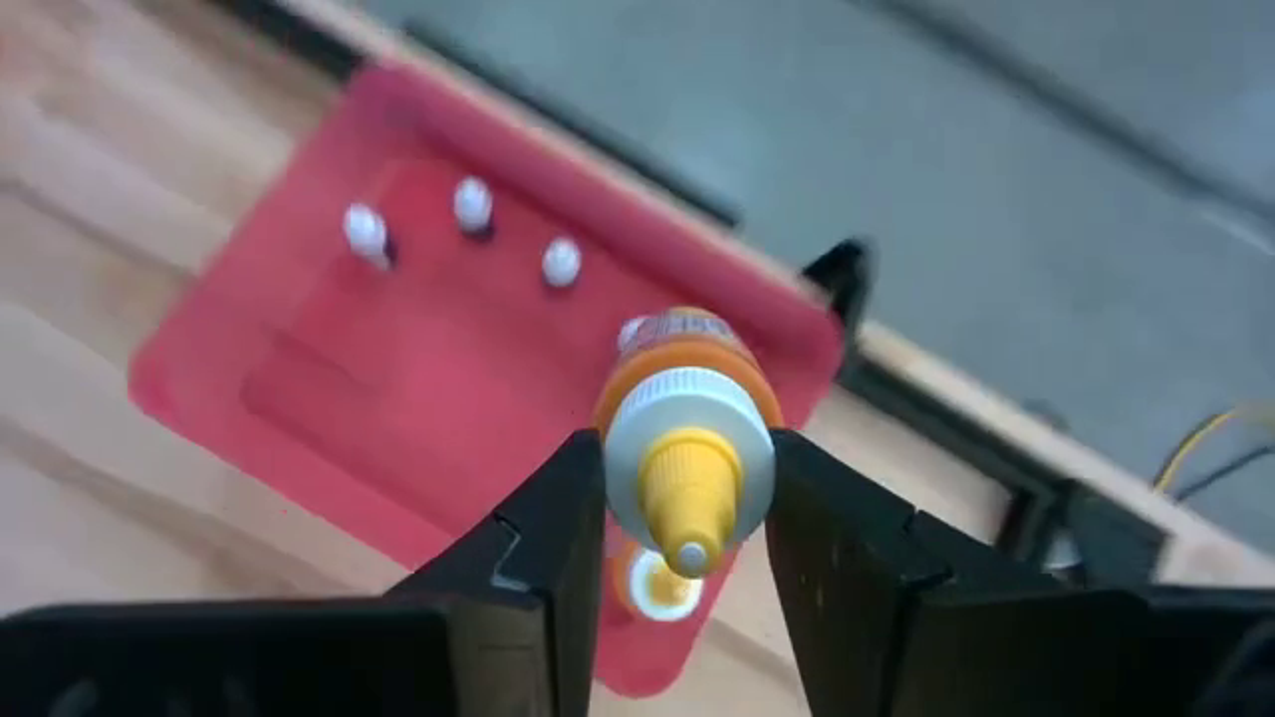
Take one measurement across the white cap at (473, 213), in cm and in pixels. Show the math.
True size ≈ 2.7 cm
Opposite edges: (473, 178), (473, 232)
Size in the image = 232 - 178 = 54 px
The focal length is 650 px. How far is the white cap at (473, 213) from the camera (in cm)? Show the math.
Distance from the camera = focal length * true size / size in the image = 650 * 2.7 / 54 = 32.5 cm
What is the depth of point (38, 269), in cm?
32.1
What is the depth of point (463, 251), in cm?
35.0
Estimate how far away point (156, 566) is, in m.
0.303
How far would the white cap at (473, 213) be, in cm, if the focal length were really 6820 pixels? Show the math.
Distance from the camera = focal length * true size / size in the image = 6820 * 2.7 / 54 = 341.0 cm
